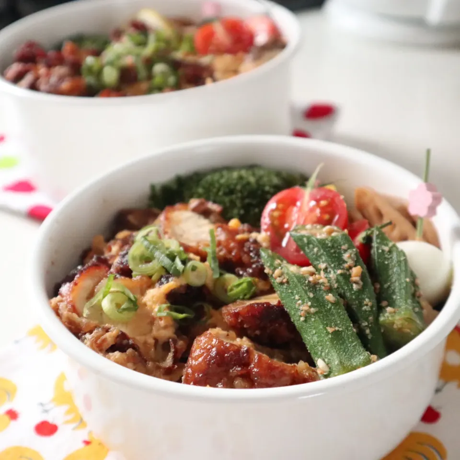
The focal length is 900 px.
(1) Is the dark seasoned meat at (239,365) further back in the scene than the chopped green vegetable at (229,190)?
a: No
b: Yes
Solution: a
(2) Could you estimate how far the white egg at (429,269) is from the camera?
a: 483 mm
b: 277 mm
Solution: b
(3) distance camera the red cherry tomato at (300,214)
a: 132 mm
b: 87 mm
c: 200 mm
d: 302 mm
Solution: d
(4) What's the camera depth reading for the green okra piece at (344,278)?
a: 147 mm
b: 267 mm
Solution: b
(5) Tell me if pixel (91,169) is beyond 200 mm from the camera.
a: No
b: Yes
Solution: b
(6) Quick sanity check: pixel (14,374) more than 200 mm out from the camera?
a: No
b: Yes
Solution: b
